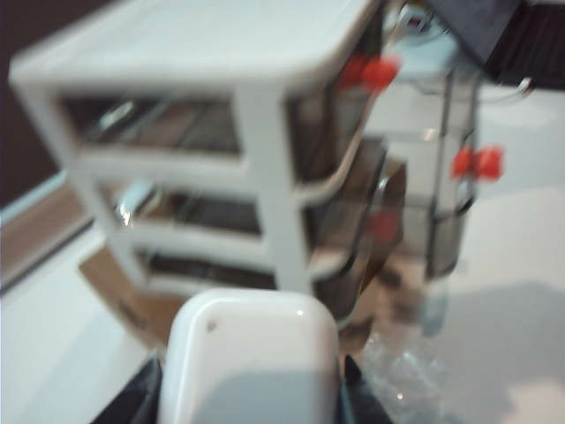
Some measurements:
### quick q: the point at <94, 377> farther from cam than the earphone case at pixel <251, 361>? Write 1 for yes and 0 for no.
1

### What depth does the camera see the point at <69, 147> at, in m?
0.219

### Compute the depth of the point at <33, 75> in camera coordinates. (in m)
0.200

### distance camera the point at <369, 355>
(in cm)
32.7

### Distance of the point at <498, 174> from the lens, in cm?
20.7

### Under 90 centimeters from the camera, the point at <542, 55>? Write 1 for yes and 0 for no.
1

